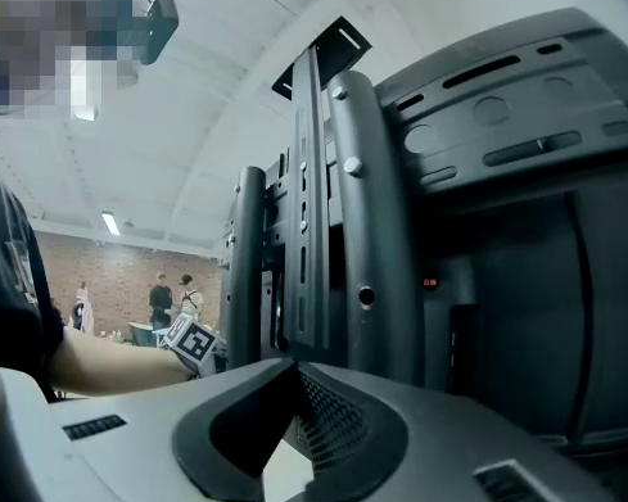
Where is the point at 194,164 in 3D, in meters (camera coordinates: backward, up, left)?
(-1.914, 1.016, 1.344)

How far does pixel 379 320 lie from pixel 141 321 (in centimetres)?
457.8

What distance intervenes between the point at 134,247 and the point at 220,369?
4.408m

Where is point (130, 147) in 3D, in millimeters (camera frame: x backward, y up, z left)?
(-1417, 1152, 1886)

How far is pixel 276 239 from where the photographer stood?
274 mm

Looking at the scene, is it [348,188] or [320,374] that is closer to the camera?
[320,374]

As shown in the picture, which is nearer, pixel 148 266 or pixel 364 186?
pixel 364 186

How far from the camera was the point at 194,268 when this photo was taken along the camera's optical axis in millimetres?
3861

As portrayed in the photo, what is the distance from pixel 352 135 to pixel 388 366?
0.551 ft

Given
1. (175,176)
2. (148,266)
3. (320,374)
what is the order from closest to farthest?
(320,374), (175,176), (148,266)

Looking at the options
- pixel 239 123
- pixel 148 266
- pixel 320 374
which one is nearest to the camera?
pixel 320 374

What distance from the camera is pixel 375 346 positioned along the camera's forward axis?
115 mm

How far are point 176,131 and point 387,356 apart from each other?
7.415 feet

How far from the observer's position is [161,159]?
5.643 feet

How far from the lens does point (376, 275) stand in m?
0.126

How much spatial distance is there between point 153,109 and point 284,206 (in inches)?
77.53

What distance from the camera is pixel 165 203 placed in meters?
2.493

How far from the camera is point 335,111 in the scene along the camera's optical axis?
0.158 m

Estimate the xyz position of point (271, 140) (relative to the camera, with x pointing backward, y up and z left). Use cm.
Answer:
(-181.0, 112.3, 40.9)

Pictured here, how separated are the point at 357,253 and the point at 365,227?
19mm

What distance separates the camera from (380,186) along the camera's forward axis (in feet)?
0.413

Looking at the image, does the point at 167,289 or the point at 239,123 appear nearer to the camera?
the point at 239,123

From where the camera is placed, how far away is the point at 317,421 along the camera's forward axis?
0.255 ft
